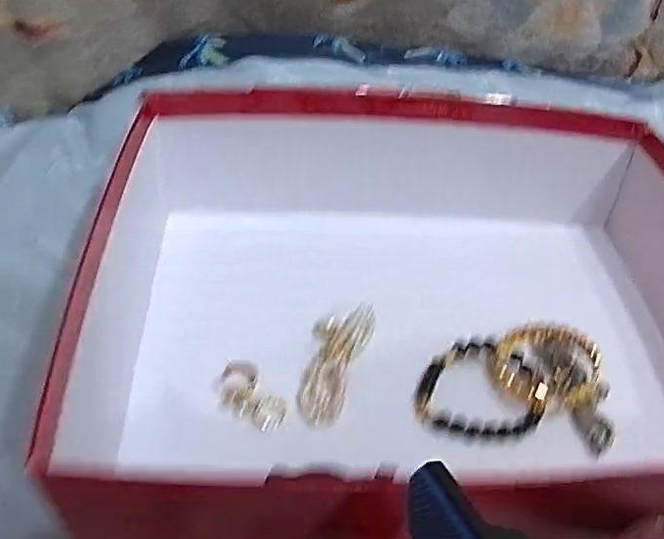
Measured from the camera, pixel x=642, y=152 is 0.367 m away.
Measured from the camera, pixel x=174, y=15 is 0.441 m away.
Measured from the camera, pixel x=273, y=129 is 0.350 m away.
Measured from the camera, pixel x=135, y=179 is 0.299 m away.
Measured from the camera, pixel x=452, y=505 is 0.100 m away.
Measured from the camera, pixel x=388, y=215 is 0.398 m away.
